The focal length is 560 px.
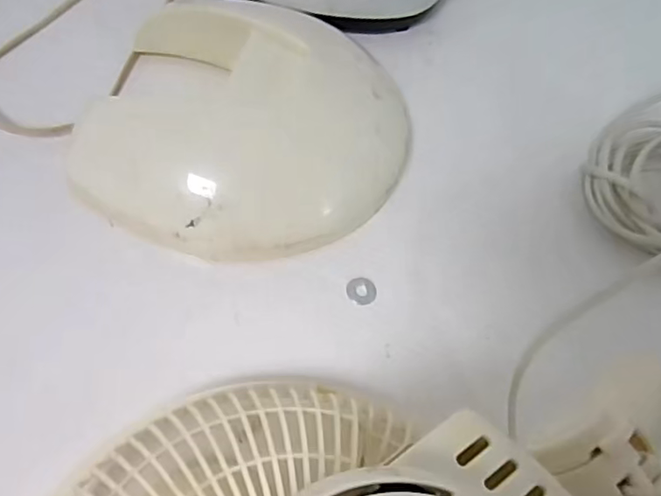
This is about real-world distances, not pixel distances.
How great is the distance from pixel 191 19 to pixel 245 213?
139mm

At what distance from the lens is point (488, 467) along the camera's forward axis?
16.2 centimetres

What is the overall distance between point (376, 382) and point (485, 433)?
124mm

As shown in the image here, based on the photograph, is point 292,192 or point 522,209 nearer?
point 292,192

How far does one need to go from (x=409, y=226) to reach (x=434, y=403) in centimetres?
10.4

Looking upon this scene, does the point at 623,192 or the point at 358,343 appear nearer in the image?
the point at 358,343

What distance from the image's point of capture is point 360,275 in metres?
0.318

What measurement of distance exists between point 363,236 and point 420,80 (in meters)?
0.137

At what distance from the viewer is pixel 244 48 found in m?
0.327

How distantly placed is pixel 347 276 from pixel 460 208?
3.30 inches

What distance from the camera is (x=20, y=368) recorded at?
0.885 ft

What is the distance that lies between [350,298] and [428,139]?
0.415 ft

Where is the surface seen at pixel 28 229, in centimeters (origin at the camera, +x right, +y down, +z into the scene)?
(-17.4, -1.0, 30.3)

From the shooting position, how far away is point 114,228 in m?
0.310

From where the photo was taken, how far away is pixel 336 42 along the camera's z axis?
34.6 centimetres

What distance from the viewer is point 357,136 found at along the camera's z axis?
318 millimetres

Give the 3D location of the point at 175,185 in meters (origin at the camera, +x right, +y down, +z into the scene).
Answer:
(-0.083, -0.033, 0.292)

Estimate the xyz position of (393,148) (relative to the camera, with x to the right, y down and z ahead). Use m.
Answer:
(0.035, -0.057, 0.331)

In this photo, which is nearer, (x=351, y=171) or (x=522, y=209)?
(x=351, y=171)

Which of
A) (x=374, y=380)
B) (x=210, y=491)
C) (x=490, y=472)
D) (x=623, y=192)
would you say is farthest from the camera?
(x=623, y=192)

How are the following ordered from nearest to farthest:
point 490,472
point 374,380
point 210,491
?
point 490,472, point 210,491, point 374,380

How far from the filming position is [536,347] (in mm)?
289

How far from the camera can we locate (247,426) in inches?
8.52
